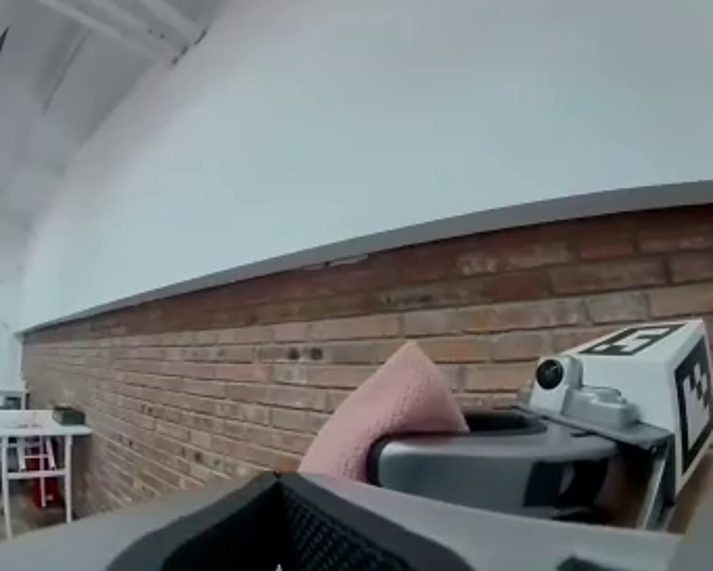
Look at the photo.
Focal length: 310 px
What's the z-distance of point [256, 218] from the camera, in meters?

Looks like 0.806 meters.

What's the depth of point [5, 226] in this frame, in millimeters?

About 2685 millimeters.

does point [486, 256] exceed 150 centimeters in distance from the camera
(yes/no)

no

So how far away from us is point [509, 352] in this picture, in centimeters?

It's 61.5 centimeters away.

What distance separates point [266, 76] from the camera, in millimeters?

954 millimeters.

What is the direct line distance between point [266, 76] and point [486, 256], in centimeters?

I get 89.5 centimeters.

